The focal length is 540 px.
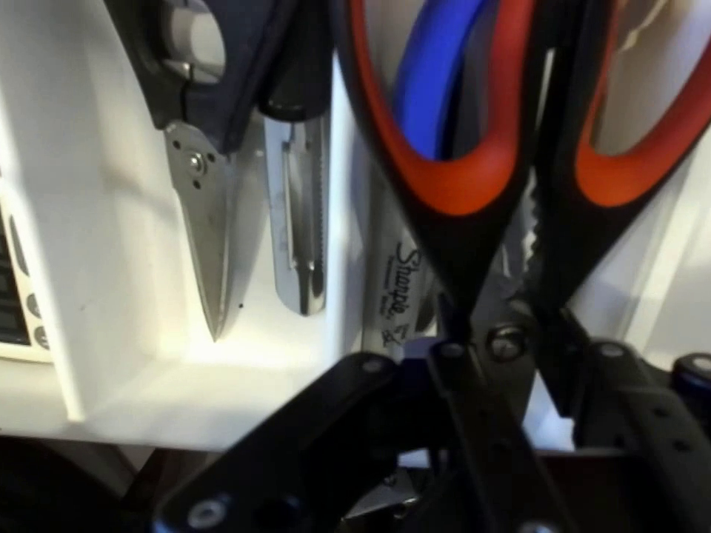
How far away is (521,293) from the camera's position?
0.144m

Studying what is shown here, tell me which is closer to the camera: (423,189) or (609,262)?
(423,189)

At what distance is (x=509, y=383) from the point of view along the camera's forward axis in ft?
0.485

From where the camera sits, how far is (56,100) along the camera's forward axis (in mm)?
164

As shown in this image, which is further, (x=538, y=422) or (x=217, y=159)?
(x=538, y=422)

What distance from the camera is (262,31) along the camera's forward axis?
142mm

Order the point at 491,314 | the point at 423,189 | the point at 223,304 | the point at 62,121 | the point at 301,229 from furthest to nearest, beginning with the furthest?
the point at 223,304
the point at 301,229
the point at 62,121
the point at 491,314
the point at 423,189

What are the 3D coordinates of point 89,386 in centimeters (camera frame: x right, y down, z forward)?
(-9.4, 4.3, 20.2)

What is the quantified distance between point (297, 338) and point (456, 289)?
0.106 metres

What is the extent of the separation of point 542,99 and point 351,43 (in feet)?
0.144

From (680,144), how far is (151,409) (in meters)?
0.200

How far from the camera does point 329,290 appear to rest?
0.175 metres

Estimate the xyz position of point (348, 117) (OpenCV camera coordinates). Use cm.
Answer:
(-0.2, -4.0, 14.6)

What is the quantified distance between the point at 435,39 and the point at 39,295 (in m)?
0.141

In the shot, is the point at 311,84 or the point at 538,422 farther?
the point at 538,422

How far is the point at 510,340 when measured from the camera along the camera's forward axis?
147 millimetres

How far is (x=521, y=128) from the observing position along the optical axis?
0.387 ft

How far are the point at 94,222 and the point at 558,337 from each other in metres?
0.151

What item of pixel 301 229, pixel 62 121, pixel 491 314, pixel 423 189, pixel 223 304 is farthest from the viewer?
pixel 223 304

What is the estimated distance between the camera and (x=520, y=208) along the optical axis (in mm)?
133

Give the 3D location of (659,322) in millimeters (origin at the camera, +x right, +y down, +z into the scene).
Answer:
(123, 23, 211)

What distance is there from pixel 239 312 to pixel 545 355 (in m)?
0.126

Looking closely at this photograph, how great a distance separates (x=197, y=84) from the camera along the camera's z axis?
0.164m
